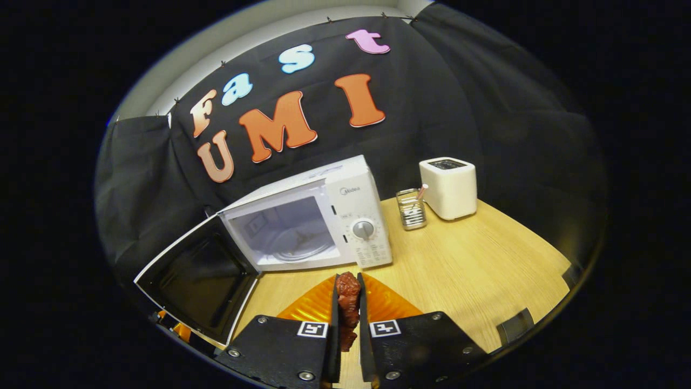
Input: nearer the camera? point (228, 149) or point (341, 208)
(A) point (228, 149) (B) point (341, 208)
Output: (B) point (341, 208)
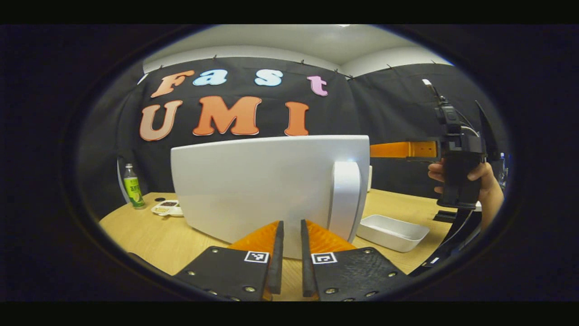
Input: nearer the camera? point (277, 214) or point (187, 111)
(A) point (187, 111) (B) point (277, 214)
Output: (B) point (277, 214)
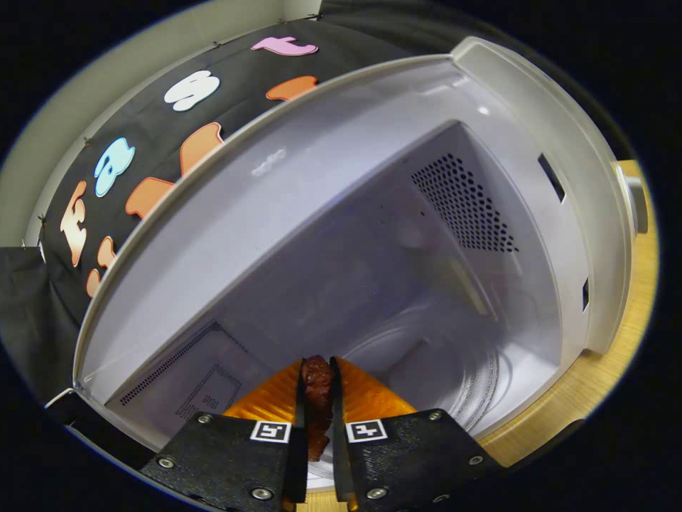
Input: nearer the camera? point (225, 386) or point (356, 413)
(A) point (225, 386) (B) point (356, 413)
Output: (B) point (356, 413)
